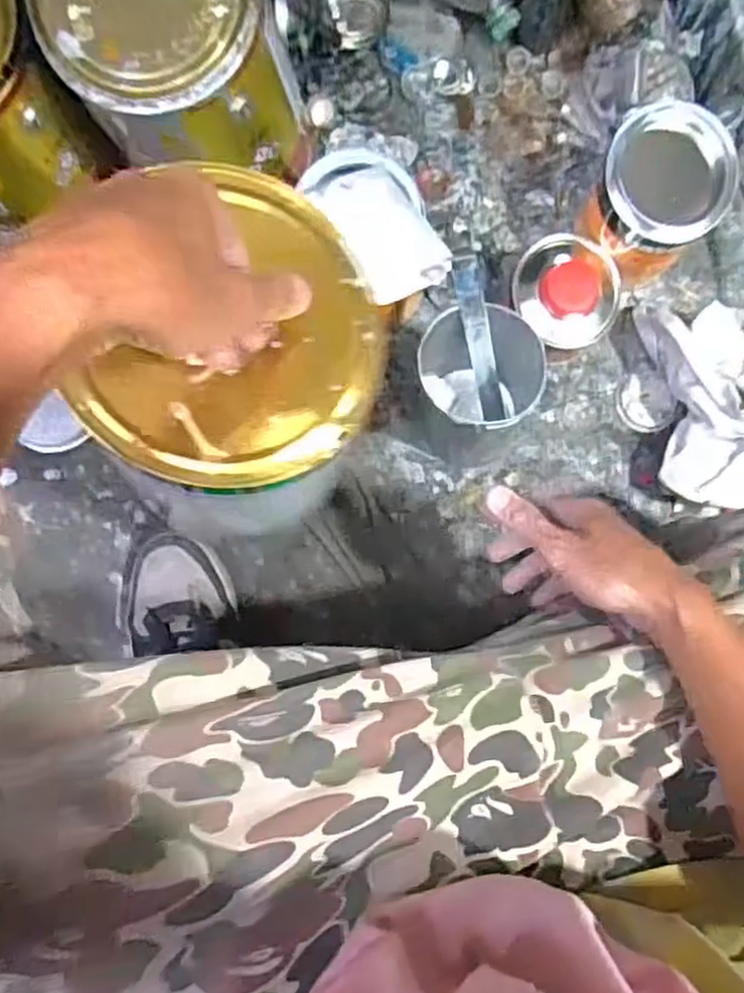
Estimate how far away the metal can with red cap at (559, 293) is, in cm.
71.2
